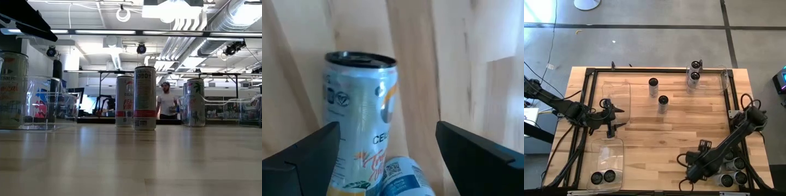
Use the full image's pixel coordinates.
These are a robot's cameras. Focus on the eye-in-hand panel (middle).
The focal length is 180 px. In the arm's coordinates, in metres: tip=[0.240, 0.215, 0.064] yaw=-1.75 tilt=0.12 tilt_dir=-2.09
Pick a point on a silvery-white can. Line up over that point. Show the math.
Silvery-white can: pixel (359, 114)
Going straight down, the gripper lands at: (385, 113)
Gap right in the picture ≈ -0.019 m
Gap up in the picture ≈ 0.004 m
Picture right, in the arm's axes = (cos(yaw), sin(yaw)) = (cos(-1.75), sin(-1.75)) = (-0.178, -0.984)
Picture up, in the arm's axes = (-sin(yaw), cos(yaw)) = (0.984, -0.178)
Move = gap right * picture right + gap up * picture up = -0.019 * (-0.178, -0.984) + 0.004 * (0.984, -0.178) = (0.007, 0.018) m
Goal = tip + move = (0.240, 0.215) + (0.007, 0.018) = (0.247, 0.233) m
Distance to move = sqrt(0.007^2 + 0.018^2) = 0.019 m
Lined up before the move (within 0.02 m)? 0.019 < 0.02, so yes
